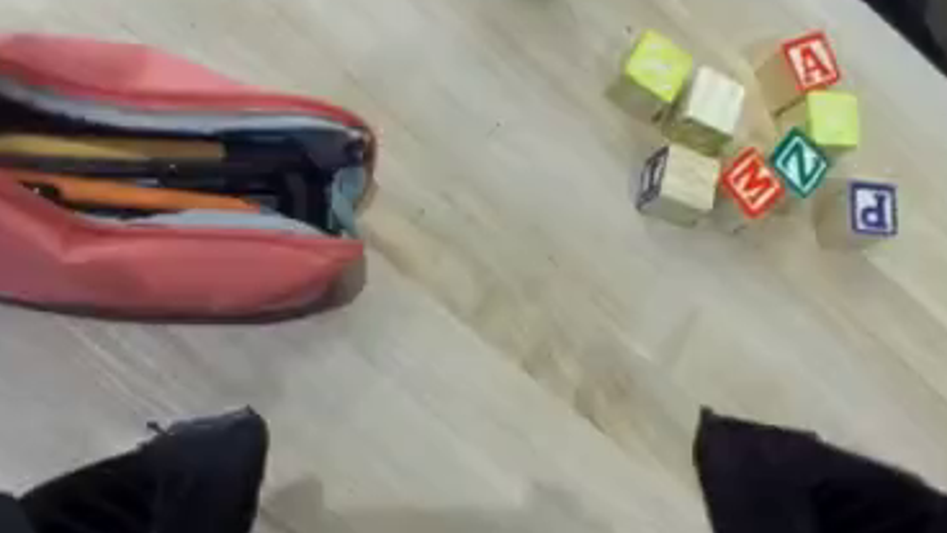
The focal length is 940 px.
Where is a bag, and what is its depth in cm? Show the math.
Location: (50, 173)
Edges: (53, 307), (89, 39)
Size in the image = sqrt((89 - 53)**2 + (307 - 39)**2) = 270 px
Actual size ~ 10.9 cm
Distance = focal length * actual size / size in the image = 940 * 10.9 / 270 = 37.9 cm
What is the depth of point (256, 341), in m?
0.449
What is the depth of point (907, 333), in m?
0.544
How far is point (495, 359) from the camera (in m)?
0.479
